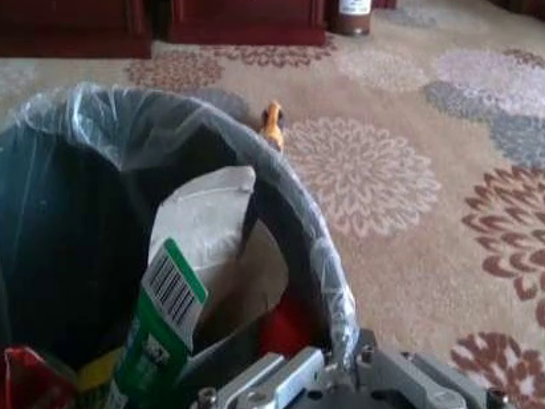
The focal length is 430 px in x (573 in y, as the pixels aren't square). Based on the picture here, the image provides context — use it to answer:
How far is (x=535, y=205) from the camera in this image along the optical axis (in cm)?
96.7

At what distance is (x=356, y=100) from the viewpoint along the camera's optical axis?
134.4 centimetres

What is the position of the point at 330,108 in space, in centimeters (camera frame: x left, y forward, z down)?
(-17.8, 128.9, -21.7)

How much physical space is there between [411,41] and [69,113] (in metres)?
1.815

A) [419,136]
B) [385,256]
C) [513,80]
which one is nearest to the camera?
[385,256]

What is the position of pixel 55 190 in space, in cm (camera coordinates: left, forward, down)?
(11.4, 24.1, -0.6)

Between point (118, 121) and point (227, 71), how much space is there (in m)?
1.249

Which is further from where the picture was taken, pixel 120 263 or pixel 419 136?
pixel 419 136

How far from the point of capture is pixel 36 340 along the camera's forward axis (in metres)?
0.261

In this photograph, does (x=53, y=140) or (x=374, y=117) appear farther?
(x=374, y=117)

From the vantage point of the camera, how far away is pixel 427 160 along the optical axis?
1.097m

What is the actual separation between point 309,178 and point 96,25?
2.888 ft

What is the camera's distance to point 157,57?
1.496 metres

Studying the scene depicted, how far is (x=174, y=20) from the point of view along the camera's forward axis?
5.212ft

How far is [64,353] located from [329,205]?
0.706 m

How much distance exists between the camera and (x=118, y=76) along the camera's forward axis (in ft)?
4.463

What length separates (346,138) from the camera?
1154mm

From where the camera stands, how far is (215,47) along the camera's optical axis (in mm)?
1604

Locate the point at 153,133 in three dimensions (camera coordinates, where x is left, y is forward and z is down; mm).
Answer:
(60, 227, -27)

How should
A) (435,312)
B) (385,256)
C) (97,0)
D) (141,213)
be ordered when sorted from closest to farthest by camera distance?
(141,213) < (435,312) < (385,256) < (97,0)

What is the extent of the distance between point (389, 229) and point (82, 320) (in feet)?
2.326

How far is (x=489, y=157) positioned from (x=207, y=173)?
1.098 meters

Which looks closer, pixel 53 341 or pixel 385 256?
pixel 53 341
